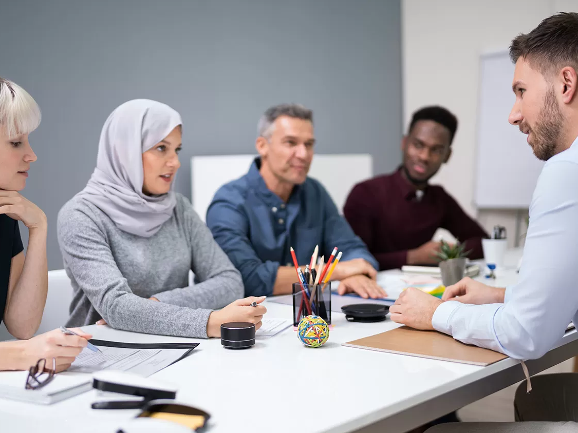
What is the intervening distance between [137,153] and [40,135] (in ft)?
4.99

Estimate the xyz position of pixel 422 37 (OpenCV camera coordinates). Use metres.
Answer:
(1.13, -1.53, 5.30)

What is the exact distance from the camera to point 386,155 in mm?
5386

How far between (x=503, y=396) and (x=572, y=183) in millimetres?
2370

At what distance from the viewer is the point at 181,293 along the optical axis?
175cm

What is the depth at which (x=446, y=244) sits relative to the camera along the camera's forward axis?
223cm

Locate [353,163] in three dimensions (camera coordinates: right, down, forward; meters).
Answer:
(0.47, -0.39, 4.59)

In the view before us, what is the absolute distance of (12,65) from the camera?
119 inches

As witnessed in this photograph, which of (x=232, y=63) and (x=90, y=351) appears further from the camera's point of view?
(x=232, y=63)

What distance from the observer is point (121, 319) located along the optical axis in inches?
62.3

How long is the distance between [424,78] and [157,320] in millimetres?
4280

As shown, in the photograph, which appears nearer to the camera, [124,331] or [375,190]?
[124,331]

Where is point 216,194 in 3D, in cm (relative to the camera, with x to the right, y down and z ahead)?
(-30, -9, 254)

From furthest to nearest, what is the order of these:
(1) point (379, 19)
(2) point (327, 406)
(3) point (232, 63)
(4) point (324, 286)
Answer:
(1) point (379, 19)
(3) point (232, 63)
(4) point (324, 286)
(2) point (327, 406)

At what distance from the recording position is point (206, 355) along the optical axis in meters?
1.35

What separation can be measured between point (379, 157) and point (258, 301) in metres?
3.92

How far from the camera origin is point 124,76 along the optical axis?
11.6 ft

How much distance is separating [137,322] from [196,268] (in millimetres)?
498

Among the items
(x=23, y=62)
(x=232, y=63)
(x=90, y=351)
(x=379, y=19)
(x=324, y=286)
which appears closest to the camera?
(x=90, y=351)

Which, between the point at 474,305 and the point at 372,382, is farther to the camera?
the point at 474,305

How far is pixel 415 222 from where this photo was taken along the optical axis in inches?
134

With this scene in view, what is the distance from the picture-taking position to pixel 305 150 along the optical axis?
2.65 m

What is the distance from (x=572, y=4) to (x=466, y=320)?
3922 millimetres
